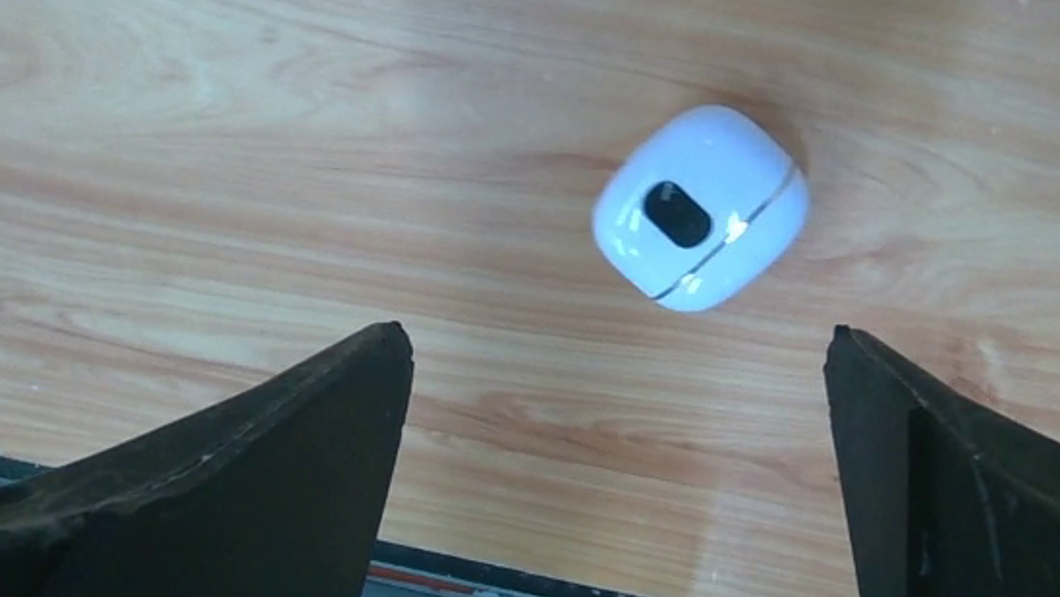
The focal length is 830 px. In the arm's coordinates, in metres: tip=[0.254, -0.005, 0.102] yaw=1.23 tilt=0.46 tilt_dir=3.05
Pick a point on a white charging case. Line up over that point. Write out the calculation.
White charging case: at (701, 203)
Where the gripper would land: (651, 208)
Offset right in the image ~ 0.012 m
Offset up in the image ~ 0.002 m
Image right, in the arm's axes = (cos(yaw), sin(yaw)) = (cos(1.23), sin(1.23)) = (0.334, 0.942)
Image up, in the arm's axes = (-sin(yaw), cos(yaw)) = (-0.942, 0.334)
Move = offset right * image right + offset up * image up = 0.012 * (0.334, 0.942) + 0.002 * (-0.942, 0.334) = (0.002, 0.012) m
Goal = tip + move = (0.254, -0.005) + (0.002, 0.012) = (0.256, 0.007) m
Length of the move = sqrt(0.002**2 + 0.012**2) = 0.012 m
Lined up before moving (within 0.02 m)? 0.012 < 0.02, so yes
